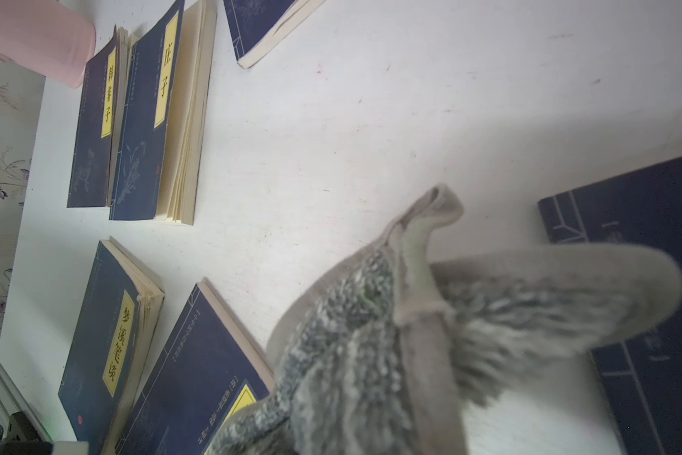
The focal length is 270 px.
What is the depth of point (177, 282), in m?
0.246
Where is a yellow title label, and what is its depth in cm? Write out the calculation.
Pixel: (118, 348)
Edge pixels: (108, 390), (131, 297)
Size in the image = sqrt((131 - 108)**2 + (390 - 297)**2) = 96 px
True size ~ 9.5 cm
Depth = focal length * true size / size in the image = 270 * 9.5 / 96 = 26.7 cm
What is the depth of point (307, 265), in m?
0.178
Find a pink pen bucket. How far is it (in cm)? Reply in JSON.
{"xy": [34, 33], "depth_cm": 33.0}
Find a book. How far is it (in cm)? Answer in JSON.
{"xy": [124, 299], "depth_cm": 26.5}
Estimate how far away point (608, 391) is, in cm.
10.7
